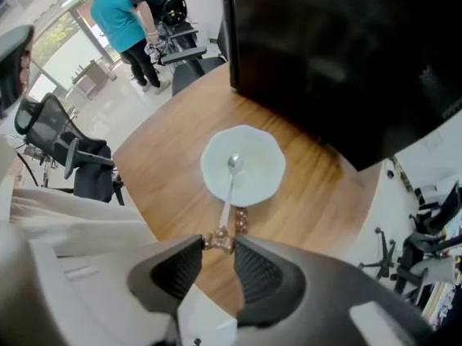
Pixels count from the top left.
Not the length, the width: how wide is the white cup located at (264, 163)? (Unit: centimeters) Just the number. 10.2
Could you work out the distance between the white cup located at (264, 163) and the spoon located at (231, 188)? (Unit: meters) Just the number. 0.050
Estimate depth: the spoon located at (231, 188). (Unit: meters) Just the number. 0.144
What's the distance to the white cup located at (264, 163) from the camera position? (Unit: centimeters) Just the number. 14.5
